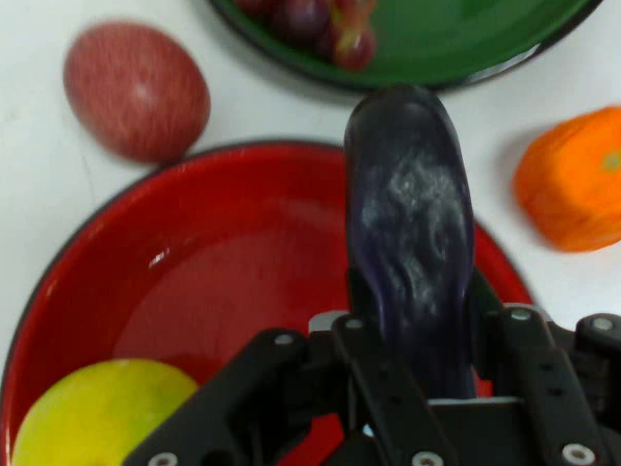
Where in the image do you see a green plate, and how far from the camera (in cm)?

[447, 32], 30.5 cm

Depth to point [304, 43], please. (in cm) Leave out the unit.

28.0

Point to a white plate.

no white plate in this image

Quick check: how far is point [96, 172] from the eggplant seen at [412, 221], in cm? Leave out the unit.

18.9

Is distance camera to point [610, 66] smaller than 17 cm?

no

